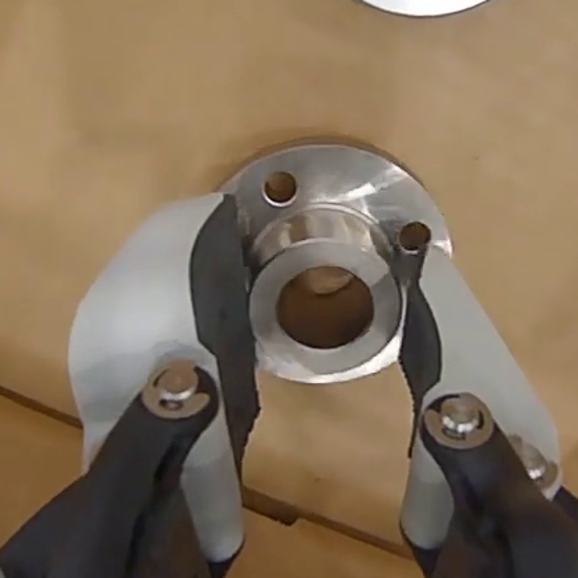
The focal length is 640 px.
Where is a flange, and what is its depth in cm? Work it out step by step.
Pixel: (322, 214)
Edges: (321, 143), (369, 374)
Apparent span = sqrt((369 - 321)^2 + (374 - 143)^2) = 236 px
Actual span ≈ 4.9 cm
Depth = focal length * actual span / apparent span = 640 * 4.9 / 236 = 13.3 cm
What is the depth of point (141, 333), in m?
0.086
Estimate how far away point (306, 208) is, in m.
0.127
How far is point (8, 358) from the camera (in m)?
0.155
